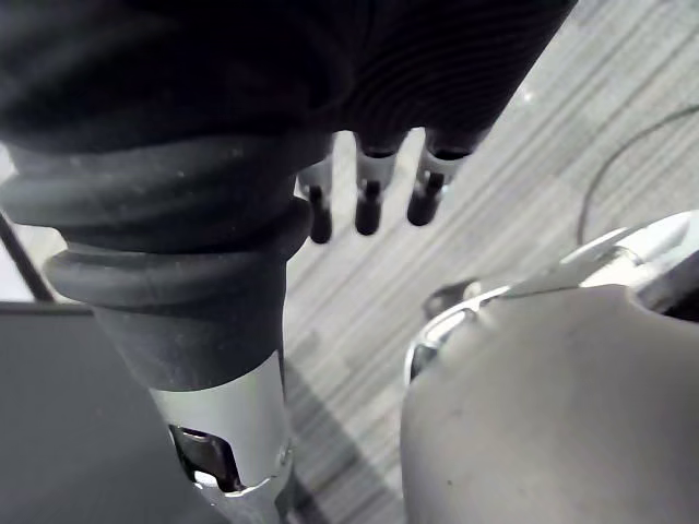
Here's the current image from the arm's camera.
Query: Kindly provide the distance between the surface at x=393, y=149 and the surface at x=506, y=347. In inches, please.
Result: ~4.2 inches
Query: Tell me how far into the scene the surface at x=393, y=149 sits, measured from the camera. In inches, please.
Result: ~4.7 inches
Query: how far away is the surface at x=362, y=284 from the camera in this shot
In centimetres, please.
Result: ~64.1 centimetres
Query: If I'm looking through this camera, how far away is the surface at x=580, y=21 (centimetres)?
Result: ~53.0 centimetres
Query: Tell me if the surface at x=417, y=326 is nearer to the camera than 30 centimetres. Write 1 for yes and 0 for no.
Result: 0
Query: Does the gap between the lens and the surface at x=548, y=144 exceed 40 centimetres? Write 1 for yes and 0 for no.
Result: 1
